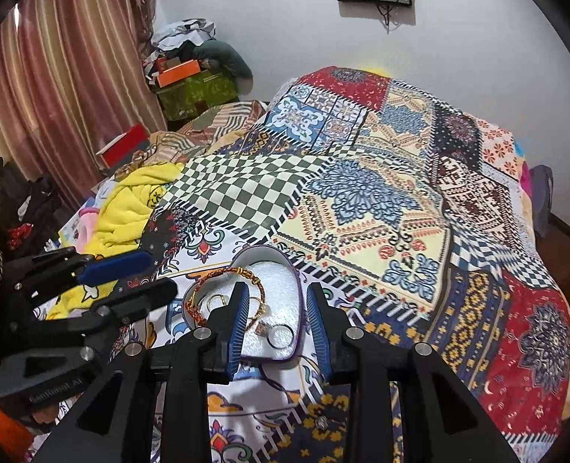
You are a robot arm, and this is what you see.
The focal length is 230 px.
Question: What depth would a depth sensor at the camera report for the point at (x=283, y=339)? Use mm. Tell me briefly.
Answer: About 158 mm from the camera.

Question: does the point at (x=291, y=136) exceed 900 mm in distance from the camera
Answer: no

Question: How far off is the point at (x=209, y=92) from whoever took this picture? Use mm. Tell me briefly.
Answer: Its depth is about 1302 mm.

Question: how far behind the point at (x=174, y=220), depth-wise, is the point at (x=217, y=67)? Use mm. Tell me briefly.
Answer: Something like 964 mm.

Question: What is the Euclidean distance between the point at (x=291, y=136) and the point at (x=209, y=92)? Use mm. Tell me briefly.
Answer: I'd say 1233 mm.

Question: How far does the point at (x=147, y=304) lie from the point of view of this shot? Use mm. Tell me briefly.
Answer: Roughly 105 mm.

